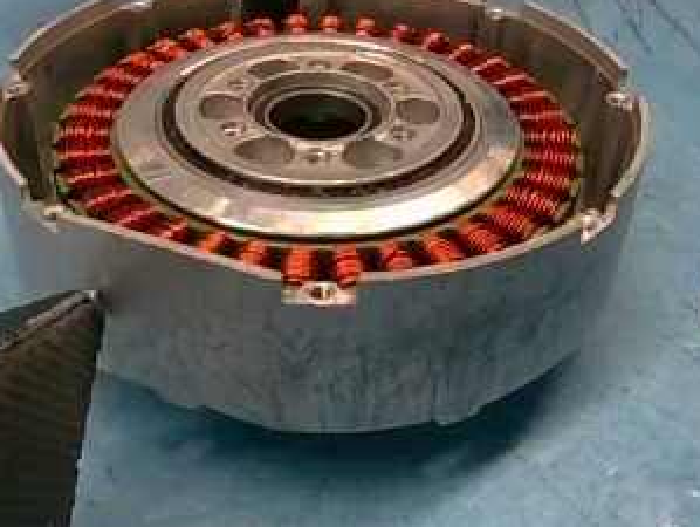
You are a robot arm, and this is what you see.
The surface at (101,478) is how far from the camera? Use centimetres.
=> about 12.5 cm
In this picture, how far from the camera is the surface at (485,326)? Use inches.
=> about 4.6 in
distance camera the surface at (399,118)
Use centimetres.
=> about 14.5 cm
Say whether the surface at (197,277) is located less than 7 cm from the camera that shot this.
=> no
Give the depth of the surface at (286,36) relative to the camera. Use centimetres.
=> about 16.1 cm
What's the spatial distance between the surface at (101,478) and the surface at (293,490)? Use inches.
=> about 1.0 in
